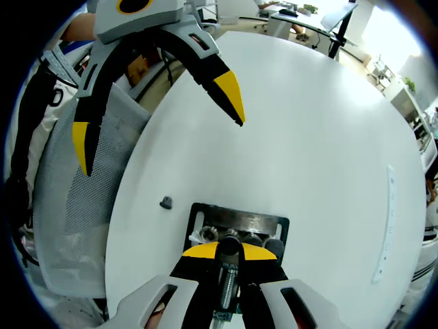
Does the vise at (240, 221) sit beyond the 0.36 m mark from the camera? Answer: No.
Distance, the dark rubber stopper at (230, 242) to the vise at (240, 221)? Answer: About 0.037 m.
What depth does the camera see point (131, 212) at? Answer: About 0.197 m.
